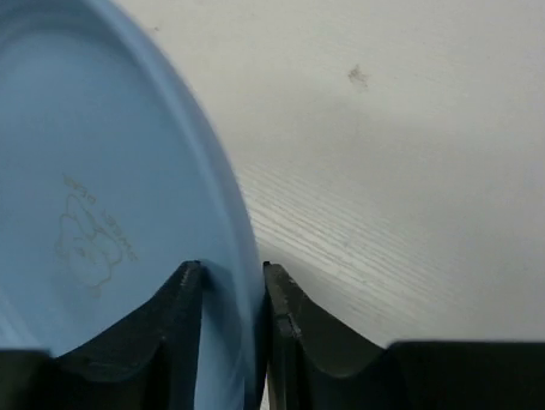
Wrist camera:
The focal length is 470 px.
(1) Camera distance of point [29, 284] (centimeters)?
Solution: It's roughly 20.0 cm from the lens.
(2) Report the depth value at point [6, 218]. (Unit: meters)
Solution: About 0.198 m.
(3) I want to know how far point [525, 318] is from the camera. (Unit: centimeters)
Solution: 31.7 cm, roughly.
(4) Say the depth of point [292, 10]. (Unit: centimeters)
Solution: About 40.7 cm from the camera.
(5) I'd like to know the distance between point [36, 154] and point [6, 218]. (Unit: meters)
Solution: Roughly 0.043 m.
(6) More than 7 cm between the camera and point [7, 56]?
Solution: Yep.
